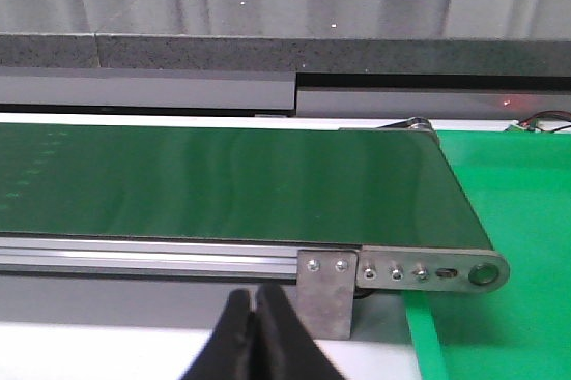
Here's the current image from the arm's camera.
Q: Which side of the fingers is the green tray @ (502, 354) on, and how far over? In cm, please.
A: 14.4 cm to the right
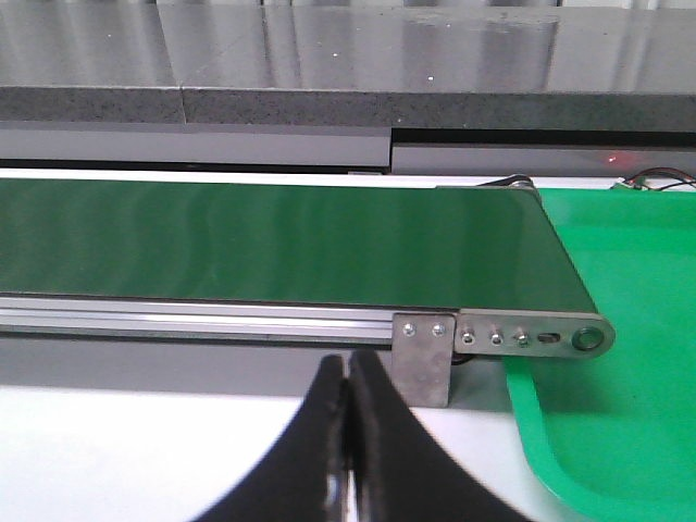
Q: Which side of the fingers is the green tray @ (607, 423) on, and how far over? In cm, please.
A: 14.4 cm to the right
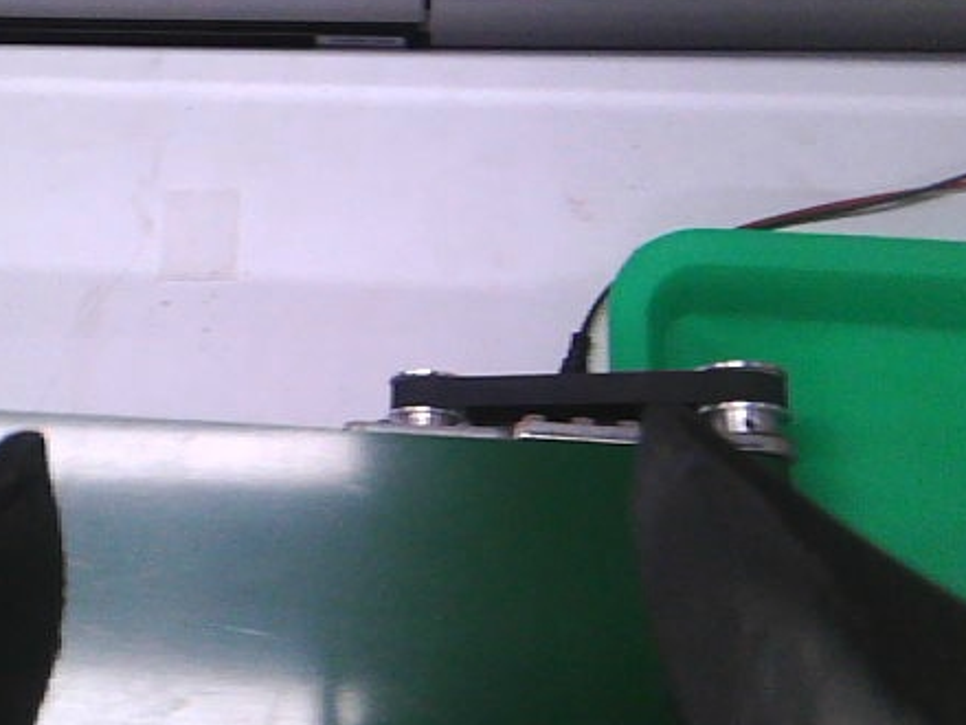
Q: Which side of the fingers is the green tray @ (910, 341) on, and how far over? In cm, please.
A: 19.7 cm to the right
